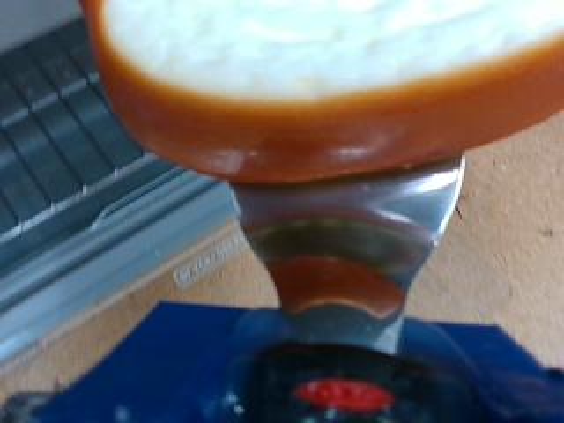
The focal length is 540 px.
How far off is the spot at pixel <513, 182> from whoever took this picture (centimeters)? Somewhere near 45.7 centimeters.
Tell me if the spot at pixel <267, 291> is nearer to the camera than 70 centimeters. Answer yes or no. yes
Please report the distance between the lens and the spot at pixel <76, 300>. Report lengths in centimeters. Somewhere near 32.4 centimeters.
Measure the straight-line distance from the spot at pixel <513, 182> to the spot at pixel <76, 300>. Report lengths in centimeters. Looks like 35.1 centimeters.
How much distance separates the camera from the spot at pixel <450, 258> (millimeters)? Depth: 423 millimeters.
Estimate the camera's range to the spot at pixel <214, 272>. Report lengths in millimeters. Looks like 406 millimeters.
